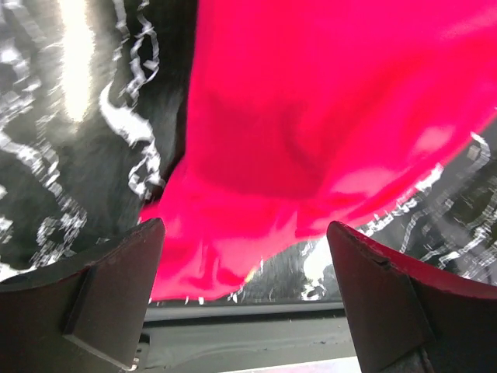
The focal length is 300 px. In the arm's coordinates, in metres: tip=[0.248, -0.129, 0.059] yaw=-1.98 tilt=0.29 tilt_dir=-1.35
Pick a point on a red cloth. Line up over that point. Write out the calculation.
Red cloth: at (327, 104)
Spot straight below the gripper: (227, 168)
Gap right in the picture ≈ 0.059 m
Gap up in the picture ≈ 0.038 m
Picture right, in the arm's axes = (cos(yaw), sin(yaw)) = (cos(-1.98), sin(-1.98)) = (-0.398, -0.917)
Picture up, in the arm's axes = (-sin(yaw), cos(yaw)) = (0.917, -0.398)
Move = gap right · picture right + gap up · picture up = 0.059 · (-0.398, -0.917) + 0.038 · (0.917, -0.398) = (0.011, -0.069) m
New position = tip + move = (0.248, -0.129) + (0.011, -0.069) = (0.259, -0.198) m
Length of the move = √(0.011² + (-0.069)²) = 0.070 m
Lined up to begin with (within 0.02 m)? 0.070 ≥ 0.02, so no
